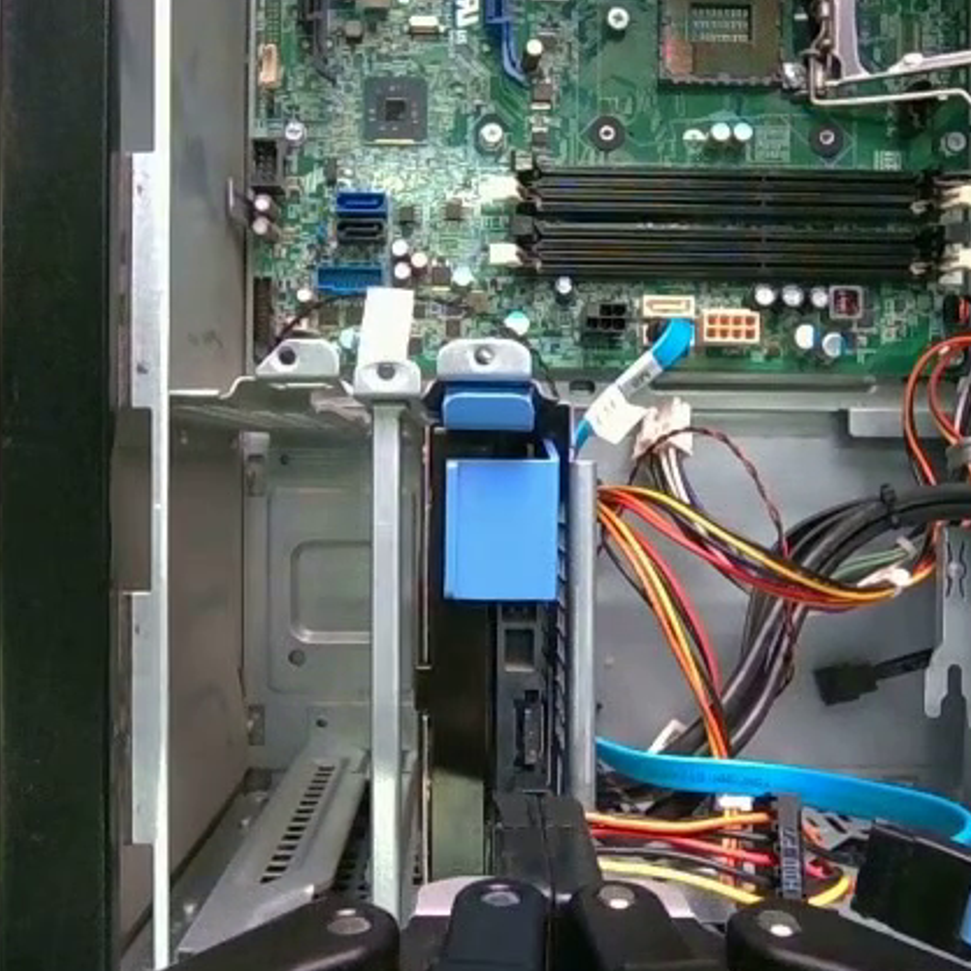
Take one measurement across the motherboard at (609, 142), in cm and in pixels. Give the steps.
Real span ~ 24.5 cm
Opposite edges: (254, 142), (969, 142)
Apparent span = 969 - 254 = 715 px
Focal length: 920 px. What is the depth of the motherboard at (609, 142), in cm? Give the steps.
Distance from the camera = focal length * real span / apparent span = 920 * 24.5 / 715 = 31.5 cm
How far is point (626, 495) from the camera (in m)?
0.269
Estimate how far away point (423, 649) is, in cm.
17.7
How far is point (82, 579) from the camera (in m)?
0.155
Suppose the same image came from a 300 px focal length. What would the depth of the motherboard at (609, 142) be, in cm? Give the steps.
Distance from the camera = focal length * real span / apparent span = 300 * 24.5 / 715 = 10.3 cm
